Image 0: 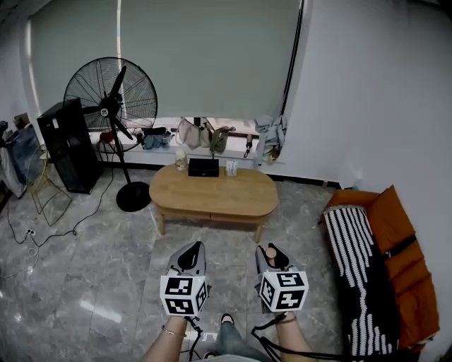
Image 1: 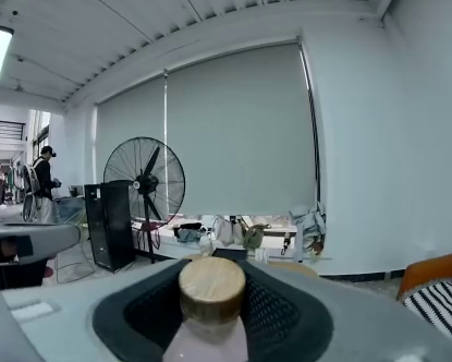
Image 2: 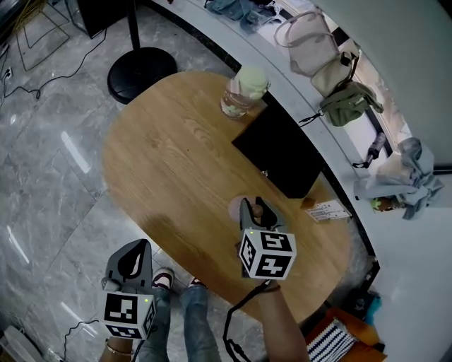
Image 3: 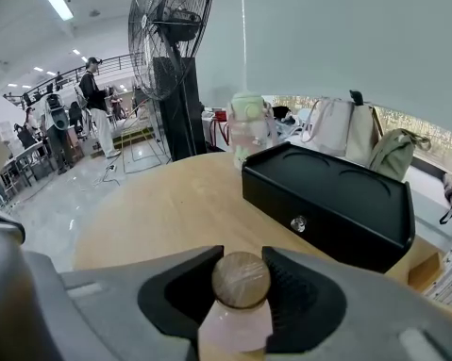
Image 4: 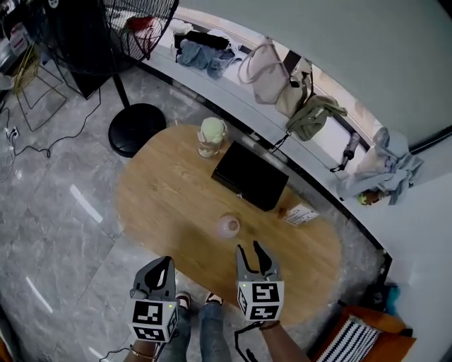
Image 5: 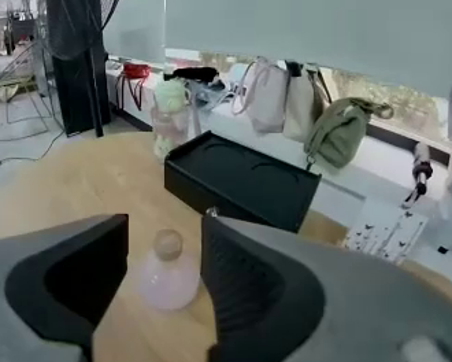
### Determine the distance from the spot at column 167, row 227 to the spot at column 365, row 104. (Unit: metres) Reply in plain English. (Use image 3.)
0.69 metres or so.

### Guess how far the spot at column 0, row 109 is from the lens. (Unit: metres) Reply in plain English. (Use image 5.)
It's roughly 1.32 metres from the lens.

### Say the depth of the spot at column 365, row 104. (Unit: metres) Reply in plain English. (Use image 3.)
Looks like 0.33 metres.

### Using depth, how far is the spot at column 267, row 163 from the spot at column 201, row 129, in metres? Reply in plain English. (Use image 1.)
0.85 metres

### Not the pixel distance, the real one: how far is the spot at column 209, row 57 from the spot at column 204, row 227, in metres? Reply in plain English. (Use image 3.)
Somewhere around 1.86 metres.

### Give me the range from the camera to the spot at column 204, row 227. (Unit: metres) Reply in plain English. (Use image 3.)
Its depth is about 0.22 metres.

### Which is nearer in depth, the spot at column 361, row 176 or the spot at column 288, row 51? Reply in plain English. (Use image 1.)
Looks like the spot at column 361, row 176.

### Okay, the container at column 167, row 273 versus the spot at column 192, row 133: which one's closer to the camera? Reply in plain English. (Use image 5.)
The container at column 167, row 273 is nearer.

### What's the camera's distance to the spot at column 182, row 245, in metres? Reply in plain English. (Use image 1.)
Looks like 1.80 metres.

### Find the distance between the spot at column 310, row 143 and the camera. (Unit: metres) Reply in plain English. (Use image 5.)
It's roughly 0.67 metres from the lens.

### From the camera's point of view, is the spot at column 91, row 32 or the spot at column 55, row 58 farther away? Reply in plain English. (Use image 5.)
Probably the spot at column 55, row 58.

